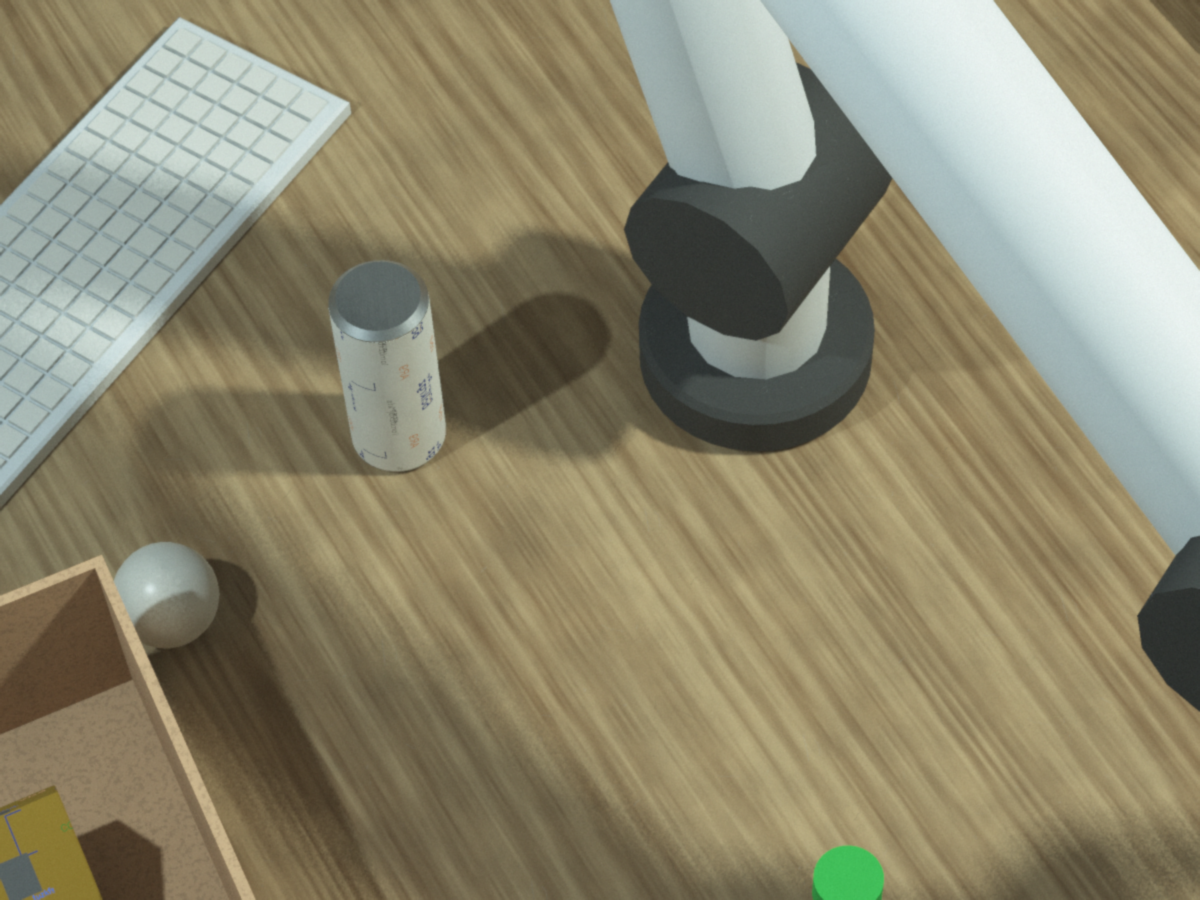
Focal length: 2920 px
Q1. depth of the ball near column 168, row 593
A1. 1.53 m

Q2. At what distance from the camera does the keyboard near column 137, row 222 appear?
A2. 1.71 m

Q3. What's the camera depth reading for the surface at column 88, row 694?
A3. 1.55 m

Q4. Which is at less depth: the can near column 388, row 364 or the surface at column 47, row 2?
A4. the can near column 388, row 364

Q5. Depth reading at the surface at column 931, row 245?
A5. 1.71 m

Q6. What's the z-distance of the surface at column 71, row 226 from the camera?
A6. 1.71 m

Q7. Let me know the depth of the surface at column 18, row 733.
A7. 1.55 m

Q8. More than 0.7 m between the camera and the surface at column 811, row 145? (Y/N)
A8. Y

